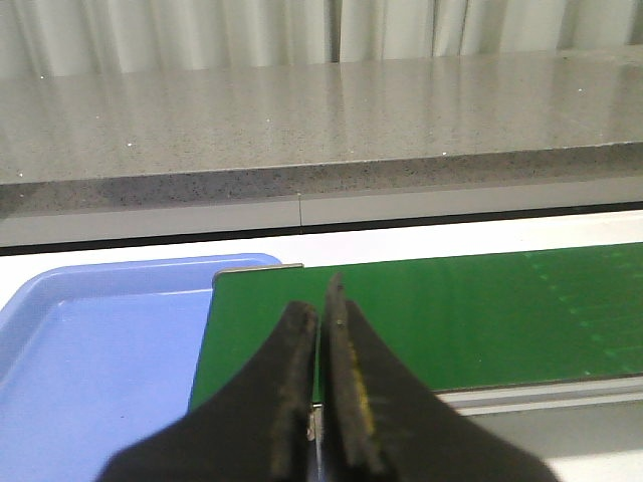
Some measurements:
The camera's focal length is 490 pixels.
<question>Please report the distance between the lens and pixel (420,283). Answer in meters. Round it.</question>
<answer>0.41 m</answer>
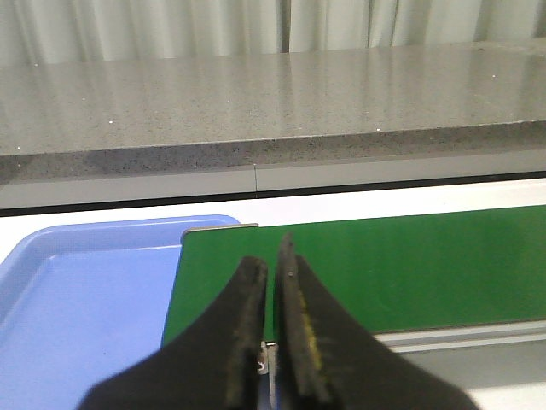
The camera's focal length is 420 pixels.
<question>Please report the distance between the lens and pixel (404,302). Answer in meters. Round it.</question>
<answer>0.33 m</answer>
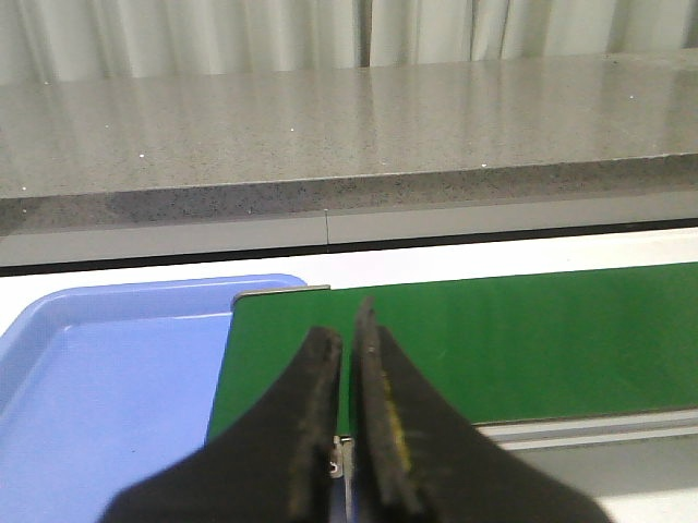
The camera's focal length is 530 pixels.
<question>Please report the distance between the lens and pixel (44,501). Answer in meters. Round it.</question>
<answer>0.35 m</answer>
